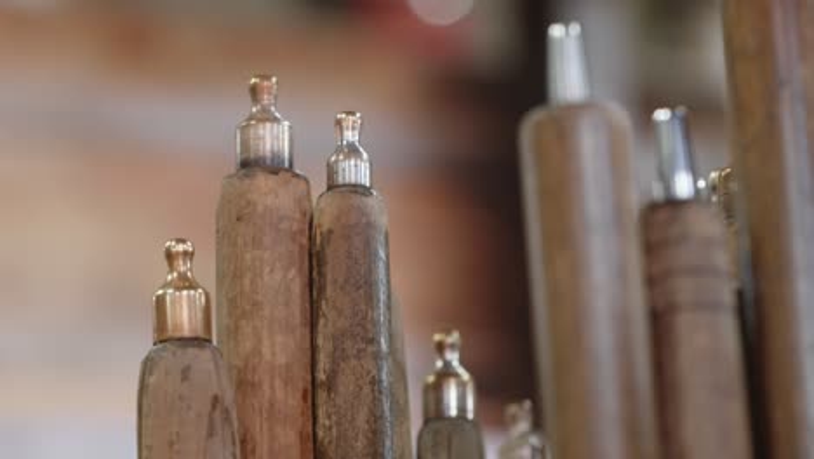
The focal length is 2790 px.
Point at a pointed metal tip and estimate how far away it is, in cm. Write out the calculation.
Pixel: (673, 153)
Edge pixels: (668, 108), (680, 199)
Apparent size = √((680 - 668)² + (199 - 108)²) = 92 px
Real size ≈ 2.5 cm
Depth = focal length · real size / apparent size = 2790 · 2.5 / 92 = 75.8 cm
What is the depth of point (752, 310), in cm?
77.3
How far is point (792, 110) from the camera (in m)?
0.781
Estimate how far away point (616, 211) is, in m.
0.747
